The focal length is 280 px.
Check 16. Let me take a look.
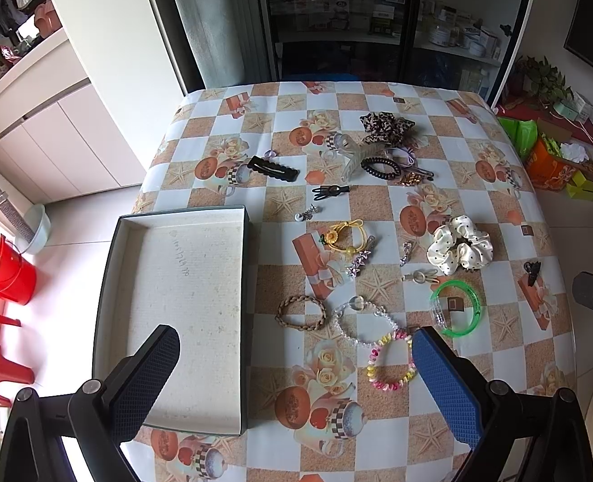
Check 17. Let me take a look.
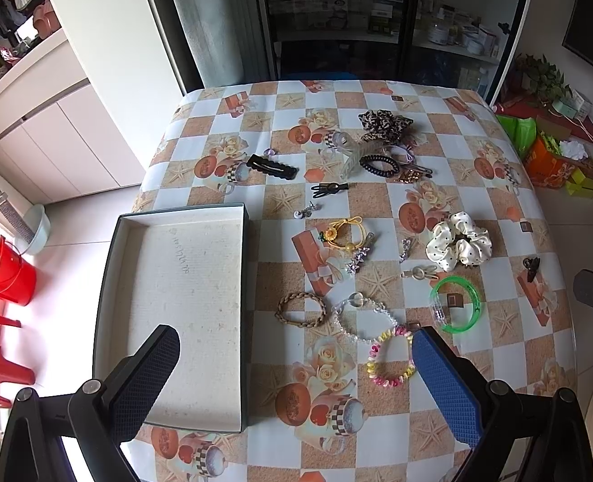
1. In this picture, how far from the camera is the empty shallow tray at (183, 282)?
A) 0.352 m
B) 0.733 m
A) 0.352 m
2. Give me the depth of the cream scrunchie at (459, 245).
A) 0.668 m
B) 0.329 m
B) 0.329 m
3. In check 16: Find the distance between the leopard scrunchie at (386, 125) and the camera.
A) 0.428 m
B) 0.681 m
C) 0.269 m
A) 0.428 m
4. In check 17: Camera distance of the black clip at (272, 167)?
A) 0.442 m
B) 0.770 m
A) 0.442 m
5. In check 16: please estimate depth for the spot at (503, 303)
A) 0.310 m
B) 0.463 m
A) 0.310 m
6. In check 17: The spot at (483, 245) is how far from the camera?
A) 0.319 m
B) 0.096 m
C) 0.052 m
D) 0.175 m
A) 0.319 m
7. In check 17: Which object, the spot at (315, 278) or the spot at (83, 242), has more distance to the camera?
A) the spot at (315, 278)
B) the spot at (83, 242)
B) the spot at (83, 242)
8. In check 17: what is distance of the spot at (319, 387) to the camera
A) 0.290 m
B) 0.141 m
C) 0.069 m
A) 0.290 m
